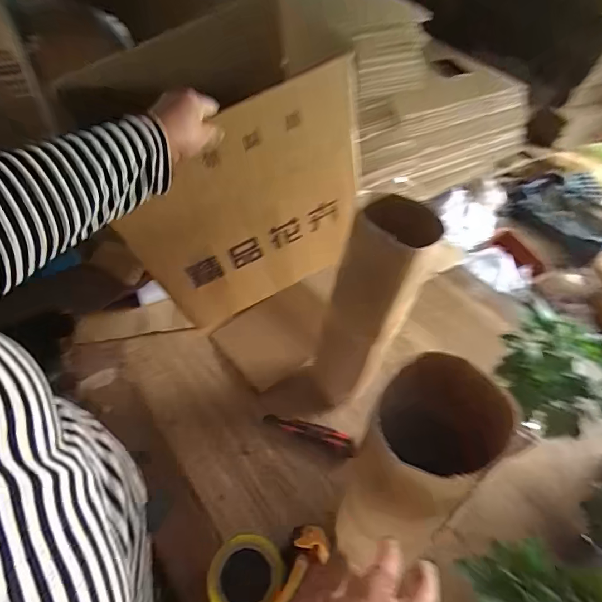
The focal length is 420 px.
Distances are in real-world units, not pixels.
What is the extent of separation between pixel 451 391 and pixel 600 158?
8.514 ft

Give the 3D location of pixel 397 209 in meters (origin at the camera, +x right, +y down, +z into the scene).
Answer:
(0.146, -0.137, 0.626)

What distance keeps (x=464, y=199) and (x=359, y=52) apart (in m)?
0.832

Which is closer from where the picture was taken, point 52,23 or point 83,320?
point 83,320

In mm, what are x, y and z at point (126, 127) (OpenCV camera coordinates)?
(-182, -182, 435)

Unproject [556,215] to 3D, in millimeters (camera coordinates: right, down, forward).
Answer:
(1241, -416, 2017)

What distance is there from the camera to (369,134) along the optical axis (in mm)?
1136

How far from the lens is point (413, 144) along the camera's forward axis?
4.082 ft

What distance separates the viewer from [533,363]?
0.639 meters

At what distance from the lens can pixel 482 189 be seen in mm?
1626

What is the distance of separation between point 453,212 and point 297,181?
1.073m

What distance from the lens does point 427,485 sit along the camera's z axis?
35.9 cm

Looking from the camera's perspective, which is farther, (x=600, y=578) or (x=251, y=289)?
(x=251, y=289)

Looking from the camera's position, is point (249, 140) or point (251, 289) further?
point (251, 289)

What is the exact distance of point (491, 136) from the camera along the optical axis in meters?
1.479

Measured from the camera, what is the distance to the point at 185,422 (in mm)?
784

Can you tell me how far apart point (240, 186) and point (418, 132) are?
0.858 m

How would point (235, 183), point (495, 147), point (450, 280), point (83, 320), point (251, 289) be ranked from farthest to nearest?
point (495, 147), point (450, 280), point (83, 320), point (251, 289), point (235, 183)

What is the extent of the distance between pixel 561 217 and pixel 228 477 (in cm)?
202.3

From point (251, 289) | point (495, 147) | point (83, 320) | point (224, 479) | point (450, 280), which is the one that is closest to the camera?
point (224, 479)

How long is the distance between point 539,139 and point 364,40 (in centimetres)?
113.3

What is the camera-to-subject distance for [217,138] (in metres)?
0.536

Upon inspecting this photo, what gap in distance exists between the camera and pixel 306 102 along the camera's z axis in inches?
21.00
